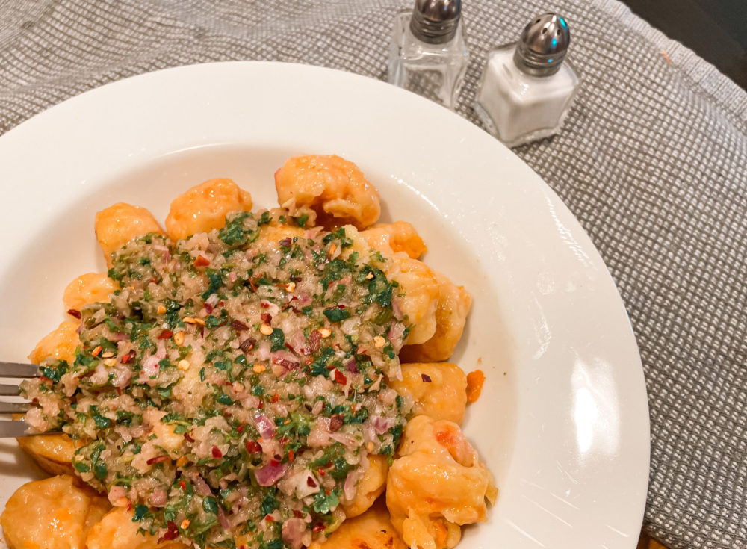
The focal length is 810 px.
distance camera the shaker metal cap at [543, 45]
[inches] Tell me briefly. Approximately 12.0 inches.
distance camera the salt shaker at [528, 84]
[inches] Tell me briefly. Approximately 12.7 inches.
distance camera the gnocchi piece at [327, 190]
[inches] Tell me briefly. Approximately 10.8 inches.
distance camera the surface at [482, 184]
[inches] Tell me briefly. Approximately 11.1 inches.
